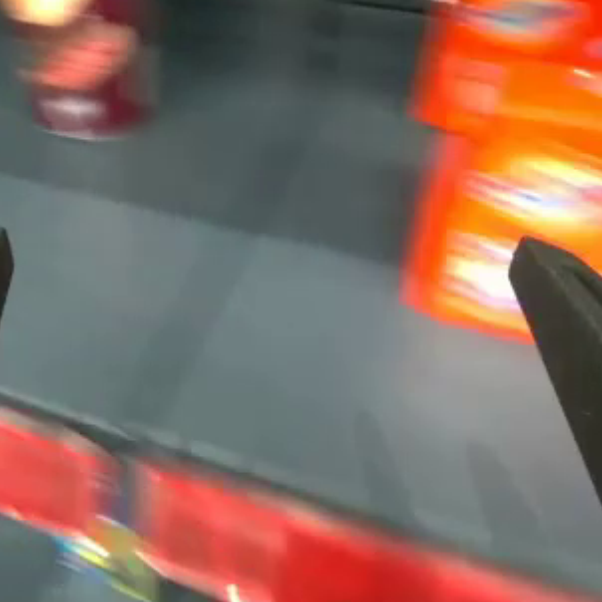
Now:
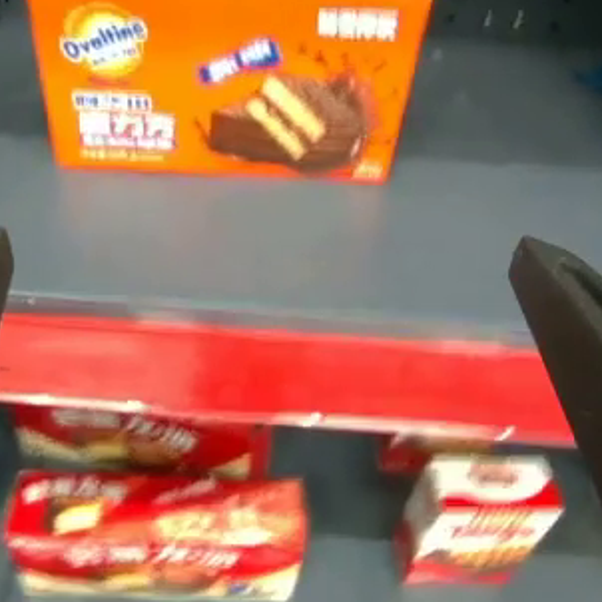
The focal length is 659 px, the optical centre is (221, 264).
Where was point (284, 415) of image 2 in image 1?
out of view
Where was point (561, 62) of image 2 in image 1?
out of view
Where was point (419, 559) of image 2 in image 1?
out of view
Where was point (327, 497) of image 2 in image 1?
out of view
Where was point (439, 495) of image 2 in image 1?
out of view
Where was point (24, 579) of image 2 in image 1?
out of view
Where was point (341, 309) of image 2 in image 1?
out of view
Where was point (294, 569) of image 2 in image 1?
out of view
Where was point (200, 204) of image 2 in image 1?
out of view
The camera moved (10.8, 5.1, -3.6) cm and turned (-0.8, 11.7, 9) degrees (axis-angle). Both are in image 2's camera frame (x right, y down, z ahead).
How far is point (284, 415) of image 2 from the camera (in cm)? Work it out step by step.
Same point in image 1: out of view, so can't triangulate
Estimated depth ≈ 28.5 cm
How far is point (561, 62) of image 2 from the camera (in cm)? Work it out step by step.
Same point in image 1: out of view, so can't triangulate
Estimated depth ≈ 47.5 cm
